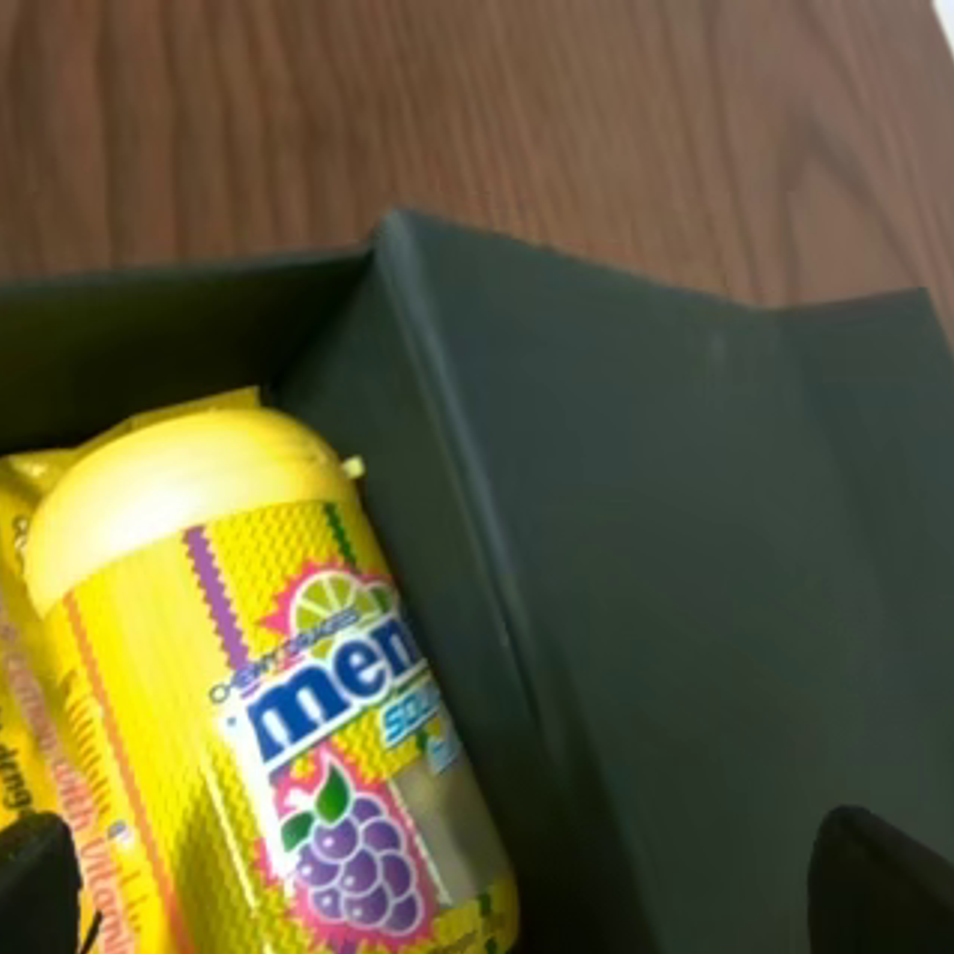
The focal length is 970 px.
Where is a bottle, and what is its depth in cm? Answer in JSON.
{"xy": [264, 746], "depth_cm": 13.4}
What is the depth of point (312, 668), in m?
0.14
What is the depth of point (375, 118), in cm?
25.7
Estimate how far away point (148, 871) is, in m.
0.14
